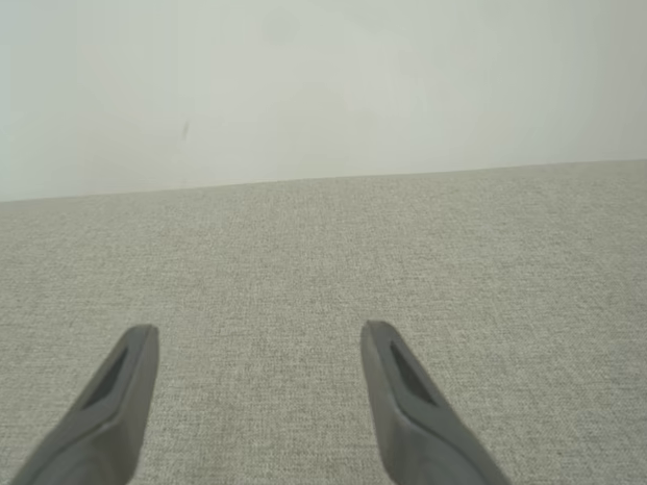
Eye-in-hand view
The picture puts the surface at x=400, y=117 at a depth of fifty-four centimetres.
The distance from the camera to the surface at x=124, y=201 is thirty-seven centimetres.
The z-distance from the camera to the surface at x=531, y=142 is fifty-six centimetres.
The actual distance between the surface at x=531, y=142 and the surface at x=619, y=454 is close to forty-four centimetres.
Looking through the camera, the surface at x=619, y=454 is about sixteen centimetres away.
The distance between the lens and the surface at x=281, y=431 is seventeen centimetres.
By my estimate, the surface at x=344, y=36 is fifty-one centimetres from the camera.
